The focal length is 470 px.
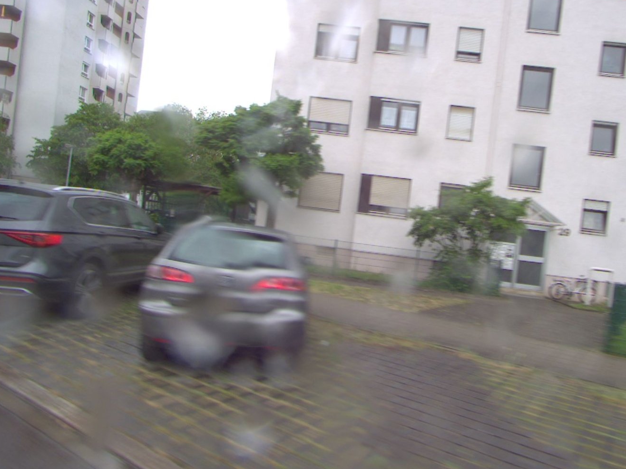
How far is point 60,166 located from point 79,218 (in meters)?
47.3

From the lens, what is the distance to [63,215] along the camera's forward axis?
6238 millimetres

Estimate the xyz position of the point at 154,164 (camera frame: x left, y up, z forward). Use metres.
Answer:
(5.79, 2.50, 18.39)

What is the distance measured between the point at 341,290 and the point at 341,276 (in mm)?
2845

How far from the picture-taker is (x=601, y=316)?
12.1 m

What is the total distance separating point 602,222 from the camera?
52.9ft

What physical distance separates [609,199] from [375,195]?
834 centimetres

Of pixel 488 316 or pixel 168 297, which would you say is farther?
pixel 488 316

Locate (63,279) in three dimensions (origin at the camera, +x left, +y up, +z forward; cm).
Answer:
(294, -52, 600)

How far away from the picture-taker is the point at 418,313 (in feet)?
30.1

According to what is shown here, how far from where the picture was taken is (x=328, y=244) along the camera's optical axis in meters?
18.1

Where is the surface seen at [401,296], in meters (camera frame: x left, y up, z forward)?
(-2.23, -1.50, 11.55)

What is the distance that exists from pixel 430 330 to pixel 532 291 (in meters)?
10.3

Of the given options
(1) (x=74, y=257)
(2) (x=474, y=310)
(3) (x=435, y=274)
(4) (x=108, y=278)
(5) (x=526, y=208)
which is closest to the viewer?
(1) (x=74, y=257)

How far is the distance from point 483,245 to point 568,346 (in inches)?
265

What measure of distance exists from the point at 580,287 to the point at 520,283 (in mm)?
1990

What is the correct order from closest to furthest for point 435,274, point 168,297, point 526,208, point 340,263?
point 168,297
point 526,208
point 435,274
point 340,263

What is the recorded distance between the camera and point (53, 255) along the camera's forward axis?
5892 millimetres

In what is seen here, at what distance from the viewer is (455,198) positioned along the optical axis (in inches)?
529

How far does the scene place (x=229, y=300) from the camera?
14.8 feet

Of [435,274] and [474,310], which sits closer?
[474,310]

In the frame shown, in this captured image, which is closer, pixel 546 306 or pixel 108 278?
pixel 108 278

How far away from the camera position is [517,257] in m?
16.1
